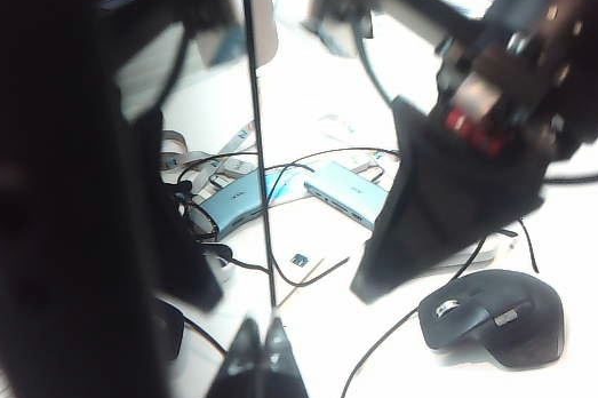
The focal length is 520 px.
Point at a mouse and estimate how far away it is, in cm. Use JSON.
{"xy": [505, 310], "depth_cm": 40.8}
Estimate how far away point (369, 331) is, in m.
0.457
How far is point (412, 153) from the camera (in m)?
0.197
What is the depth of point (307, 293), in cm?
50.2
